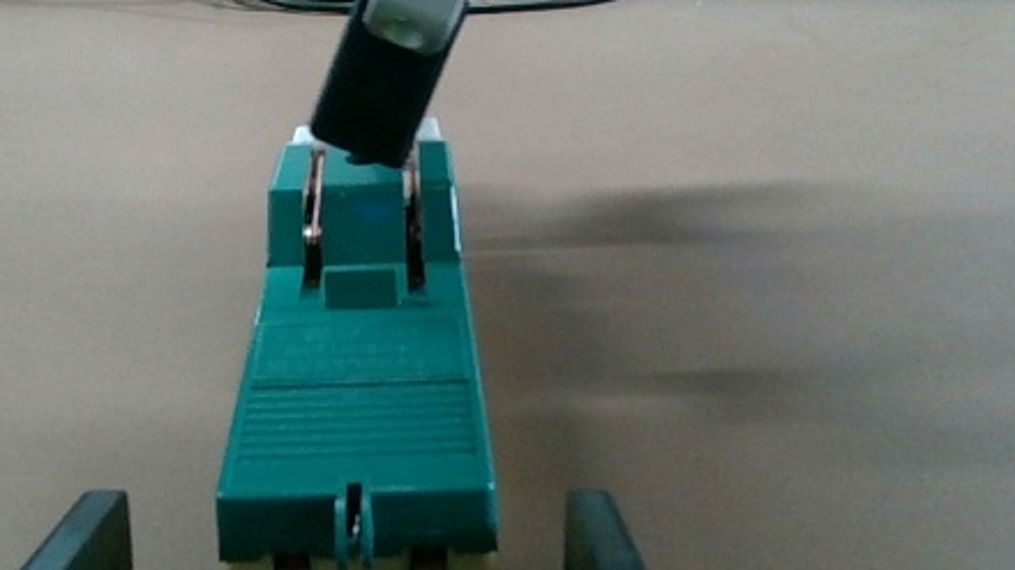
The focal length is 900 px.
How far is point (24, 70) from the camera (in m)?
0.45
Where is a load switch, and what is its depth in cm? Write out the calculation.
Location: (361, 400)
Opposite edges: (240, 382), (479, 369)
Apparent size = sqrt((479 - 240)**2 + (382 - 369)**2) = 239 px
Physical size ~ 4.3 cm
Distance = focal length * physical size / apparent size = 900 * 4.3 / 239 = 16.2 cm
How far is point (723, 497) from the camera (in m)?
0.17
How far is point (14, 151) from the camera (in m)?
0.35
